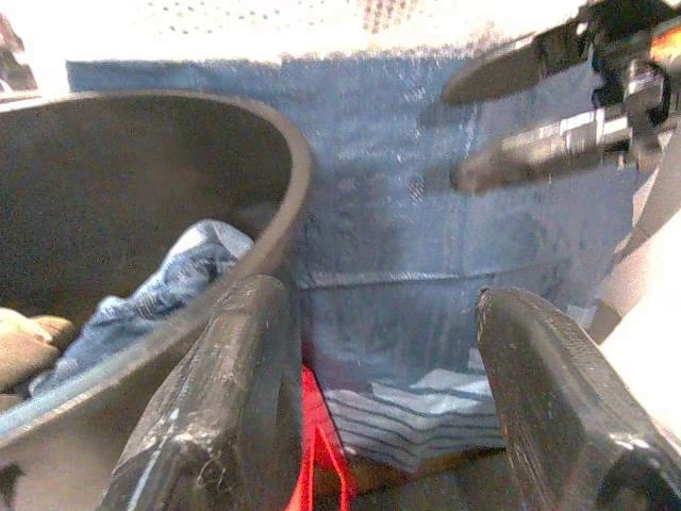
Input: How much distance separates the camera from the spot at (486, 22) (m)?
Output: Approx. 0.308 m
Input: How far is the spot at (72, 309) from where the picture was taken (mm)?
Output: Approx. 385 mm
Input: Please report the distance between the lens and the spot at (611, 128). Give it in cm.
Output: Approx. 16.7 cm
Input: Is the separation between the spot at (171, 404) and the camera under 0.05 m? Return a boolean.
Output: False
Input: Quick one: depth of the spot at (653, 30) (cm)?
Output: Approx. 18.1 cm
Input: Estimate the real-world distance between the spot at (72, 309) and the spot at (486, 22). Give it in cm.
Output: Approx. 41.7 cm
